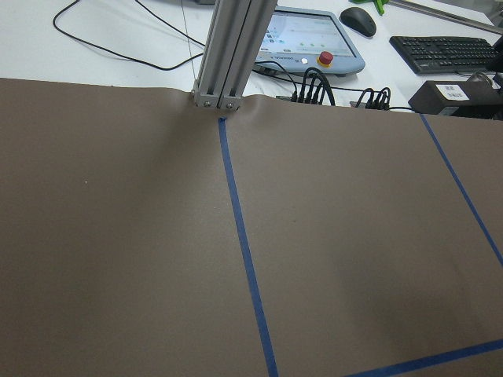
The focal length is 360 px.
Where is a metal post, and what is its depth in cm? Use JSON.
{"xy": [224, 55], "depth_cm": 45.2}
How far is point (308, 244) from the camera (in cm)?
45.4
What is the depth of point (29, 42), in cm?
63.3
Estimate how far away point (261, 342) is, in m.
0.373
